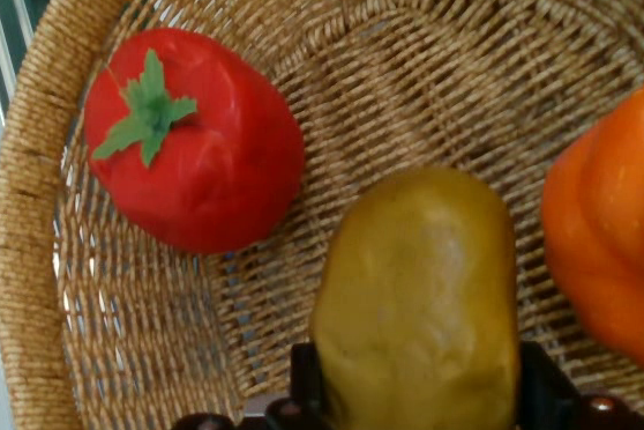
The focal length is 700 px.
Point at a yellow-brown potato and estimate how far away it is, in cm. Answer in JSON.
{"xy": [420, 320], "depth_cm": 16.1}
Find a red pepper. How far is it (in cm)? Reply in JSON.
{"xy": [193, 142], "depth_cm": 21.3}
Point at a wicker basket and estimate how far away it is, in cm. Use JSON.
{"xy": [27, 328], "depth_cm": 24.1}
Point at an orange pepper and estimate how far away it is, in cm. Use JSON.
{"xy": [608, 246], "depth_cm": 16.0}
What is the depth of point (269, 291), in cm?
26.7
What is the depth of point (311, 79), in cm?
26.7
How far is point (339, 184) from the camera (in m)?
0.258
